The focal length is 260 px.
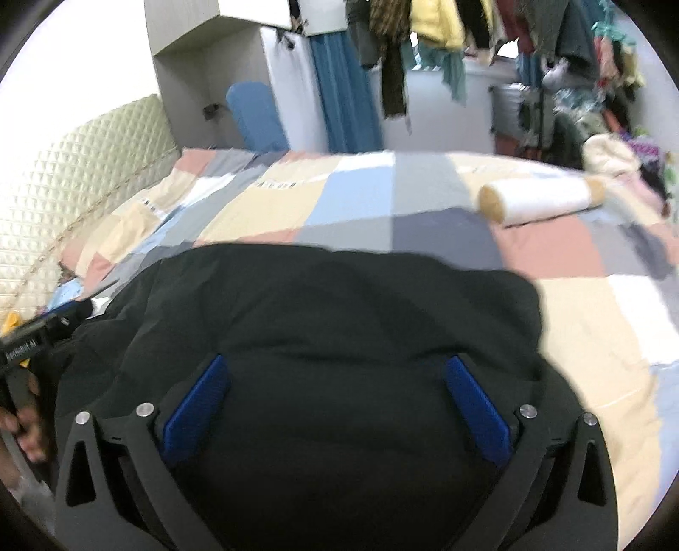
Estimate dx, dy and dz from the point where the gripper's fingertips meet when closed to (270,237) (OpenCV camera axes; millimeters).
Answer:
(-121, -114, 336)

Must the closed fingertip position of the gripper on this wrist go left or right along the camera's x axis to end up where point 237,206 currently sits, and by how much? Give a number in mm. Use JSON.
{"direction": "left", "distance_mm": 244}

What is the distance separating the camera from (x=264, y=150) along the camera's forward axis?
1.043m

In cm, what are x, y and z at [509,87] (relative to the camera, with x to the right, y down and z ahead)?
(115.7, -129.2, 109.8)

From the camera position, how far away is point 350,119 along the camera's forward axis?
1.764m

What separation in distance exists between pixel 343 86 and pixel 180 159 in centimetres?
142.3

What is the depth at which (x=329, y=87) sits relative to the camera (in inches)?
63.41

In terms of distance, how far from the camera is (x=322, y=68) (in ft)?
4.934

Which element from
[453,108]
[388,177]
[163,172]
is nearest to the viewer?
[388,177]

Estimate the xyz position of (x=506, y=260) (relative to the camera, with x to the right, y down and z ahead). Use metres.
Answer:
(0.233, -0.025, 0.304)

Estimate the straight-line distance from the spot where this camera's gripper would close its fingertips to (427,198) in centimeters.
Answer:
43.5

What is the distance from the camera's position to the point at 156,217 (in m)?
0.655

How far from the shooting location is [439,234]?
1.242ft

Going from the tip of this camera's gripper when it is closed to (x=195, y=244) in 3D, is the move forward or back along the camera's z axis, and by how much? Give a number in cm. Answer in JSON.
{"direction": "forward", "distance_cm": 35.9}

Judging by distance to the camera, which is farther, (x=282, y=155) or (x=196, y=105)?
(x=196, y=105)

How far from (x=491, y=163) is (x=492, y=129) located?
1575mm

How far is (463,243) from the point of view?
1.146 feet

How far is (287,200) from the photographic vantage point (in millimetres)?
578

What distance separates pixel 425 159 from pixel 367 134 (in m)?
1.460

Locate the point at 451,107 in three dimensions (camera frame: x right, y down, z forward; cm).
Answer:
(91.4, -137.0, 161.1)

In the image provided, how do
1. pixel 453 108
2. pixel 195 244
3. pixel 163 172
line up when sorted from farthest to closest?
pixel 453 108 > pixel 163 172 > pixel 195 244

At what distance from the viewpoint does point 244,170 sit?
0.837 metres

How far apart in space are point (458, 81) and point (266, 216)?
1448 millimetres

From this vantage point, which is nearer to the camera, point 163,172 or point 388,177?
point 388,177

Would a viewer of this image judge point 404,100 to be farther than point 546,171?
Yes

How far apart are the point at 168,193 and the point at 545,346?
99.8 centimetres

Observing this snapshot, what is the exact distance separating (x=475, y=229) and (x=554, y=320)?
0.190 metres
